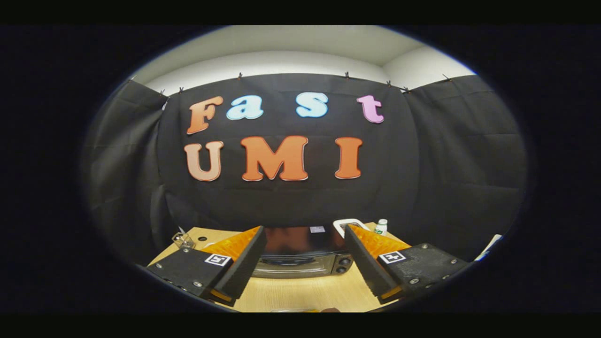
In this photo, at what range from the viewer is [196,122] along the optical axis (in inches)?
35.56

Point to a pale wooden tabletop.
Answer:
(300,293)

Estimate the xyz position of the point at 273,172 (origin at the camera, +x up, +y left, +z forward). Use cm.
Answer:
(2.0, 19.2, 95.8)

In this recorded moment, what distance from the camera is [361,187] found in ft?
3.313

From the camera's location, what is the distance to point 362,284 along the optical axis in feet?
1.289

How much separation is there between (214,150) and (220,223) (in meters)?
0.600

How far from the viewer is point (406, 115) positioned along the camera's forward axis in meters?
1.037

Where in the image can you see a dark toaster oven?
[300, 256]

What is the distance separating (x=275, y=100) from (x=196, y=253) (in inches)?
43.77

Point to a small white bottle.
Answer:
[381, 227]

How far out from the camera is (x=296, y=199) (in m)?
0.980

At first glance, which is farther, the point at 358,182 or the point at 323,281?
the point at 358,182

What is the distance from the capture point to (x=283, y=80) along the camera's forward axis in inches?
37.64

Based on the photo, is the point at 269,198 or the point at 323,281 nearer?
the point at 323,281

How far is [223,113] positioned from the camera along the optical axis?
0.921 meters

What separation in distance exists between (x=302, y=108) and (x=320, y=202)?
2.440ft

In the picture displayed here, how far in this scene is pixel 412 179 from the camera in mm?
1055

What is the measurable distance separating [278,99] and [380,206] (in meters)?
1.159

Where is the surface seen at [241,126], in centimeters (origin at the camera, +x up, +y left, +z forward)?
(37.8, 42.9, 94.0)
